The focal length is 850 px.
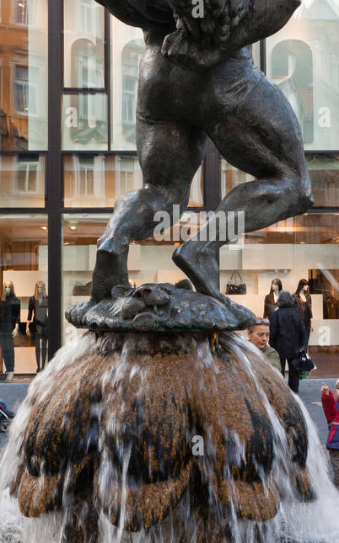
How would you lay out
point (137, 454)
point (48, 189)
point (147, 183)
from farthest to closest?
point (48, 189)
point (147, 183)
point (137, 454)

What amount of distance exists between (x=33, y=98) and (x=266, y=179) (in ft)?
41.4

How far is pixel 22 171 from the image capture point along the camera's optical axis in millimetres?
15419

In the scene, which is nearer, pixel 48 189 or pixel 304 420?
pixel 304 420

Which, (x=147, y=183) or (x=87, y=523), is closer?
(x=87, y=523)

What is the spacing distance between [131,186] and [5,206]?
2.30 metres

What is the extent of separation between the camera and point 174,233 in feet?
42.0

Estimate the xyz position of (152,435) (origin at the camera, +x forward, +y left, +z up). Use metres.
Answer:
(3.13, 0.06, -0.60)

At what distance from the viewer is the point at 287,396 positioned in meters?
3.59

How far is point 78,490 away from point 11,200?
1266cm

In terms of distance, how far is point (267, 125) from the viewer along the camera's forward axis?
361cm

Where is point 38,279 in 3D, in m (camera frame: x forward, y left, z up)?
(15.48, 2.36, -0.15)

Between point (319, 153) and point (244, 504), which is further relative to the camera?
point (319, 153)

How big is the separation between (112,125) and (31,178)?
1745mm

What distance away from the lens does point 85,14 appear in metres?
15.8

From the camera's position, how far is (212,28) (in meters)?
3.34

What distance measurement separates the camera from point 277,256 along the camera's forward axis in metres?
15.6

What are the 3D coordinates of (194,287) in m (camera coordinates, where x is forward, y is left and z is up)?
(3.78, -0.11, -0.07)

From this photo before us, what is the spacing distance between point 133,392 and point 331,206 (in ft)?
42.0

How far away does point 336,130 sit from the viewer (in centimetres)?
1548

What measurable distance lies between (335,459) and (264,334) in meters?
2.23

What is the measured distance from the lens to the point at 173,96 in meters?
3.75

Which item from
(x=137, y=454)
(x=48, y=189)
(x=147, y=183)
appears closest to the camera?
(x=137, y=454)
